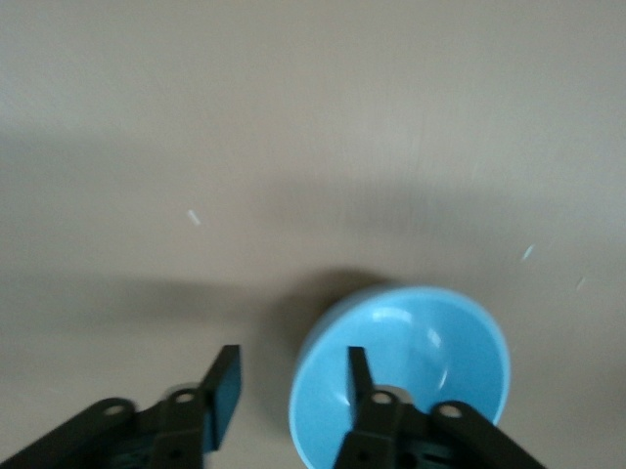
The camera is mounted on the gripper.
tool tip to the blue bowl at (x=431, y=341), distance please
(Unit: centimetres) 12.2 centimeters
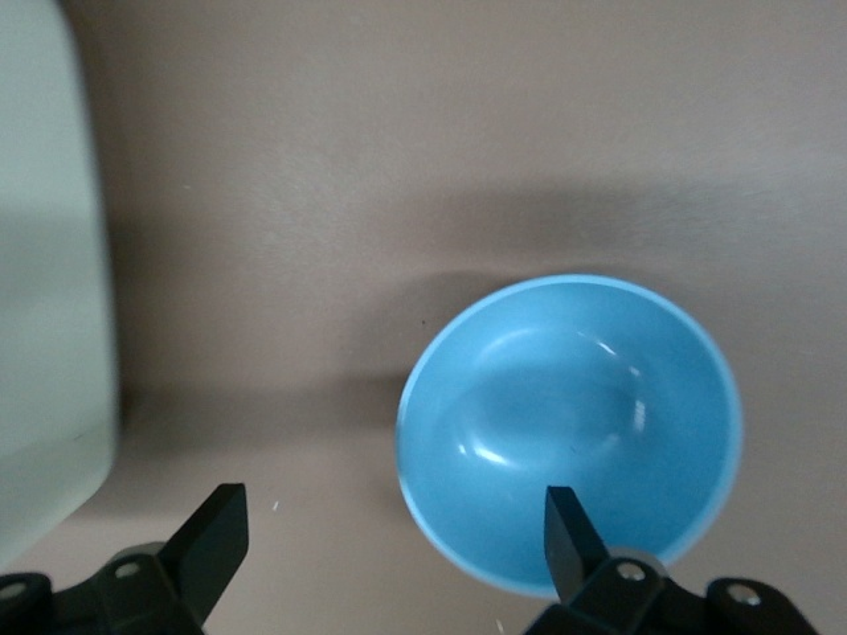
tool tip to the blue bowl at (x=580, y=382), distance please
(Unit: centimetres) 11.4 centimeters
